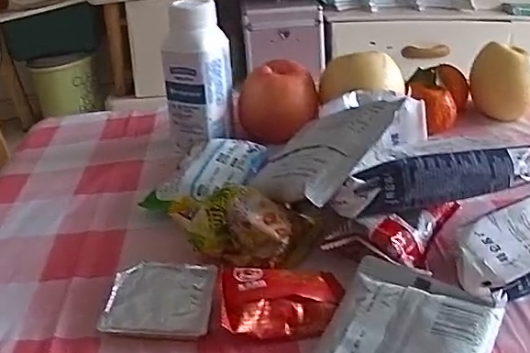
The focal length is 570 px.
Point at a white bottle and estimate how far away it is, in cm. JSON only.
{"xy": [195, 77], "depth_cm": 46.0}
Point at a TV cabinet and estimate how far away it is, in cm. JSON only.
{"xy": [402, 31], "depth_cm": 144.8}
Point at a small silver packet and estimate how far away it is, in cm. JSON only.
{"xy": [159, 302], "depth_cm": 32.6}
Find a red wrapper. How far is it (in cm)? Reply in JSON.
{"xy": [273, 302], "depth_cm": 30.4}
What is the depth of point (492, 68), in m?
0.493
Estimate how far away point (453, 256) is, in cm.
35.0
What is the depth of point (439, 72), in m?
0.515
